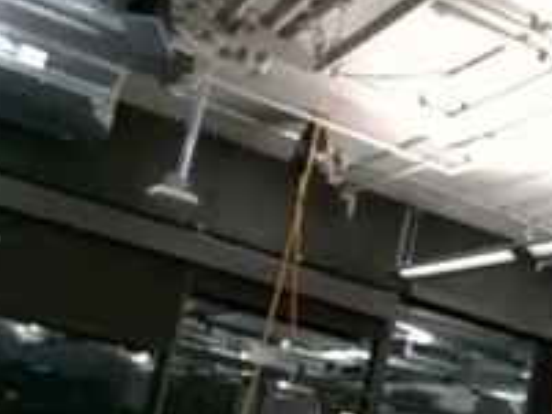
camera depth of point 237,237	5.339 meters.
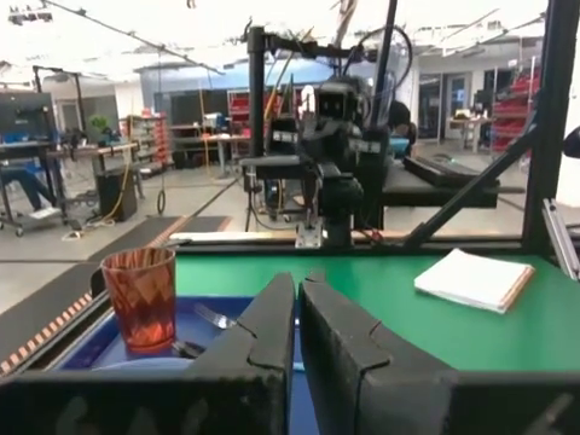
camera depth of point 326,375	0.075 meters.
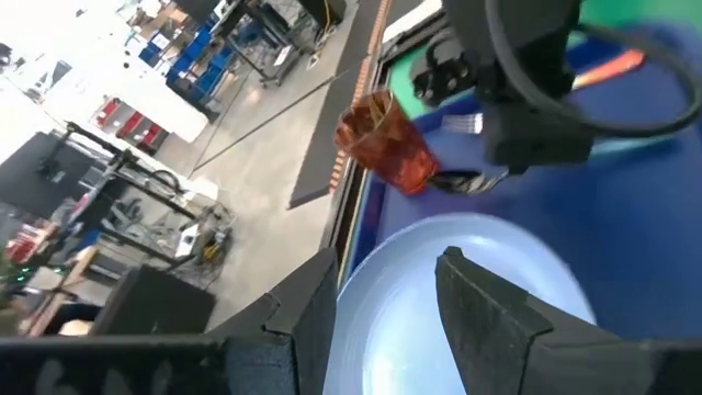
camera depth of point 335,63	3.629 meters.
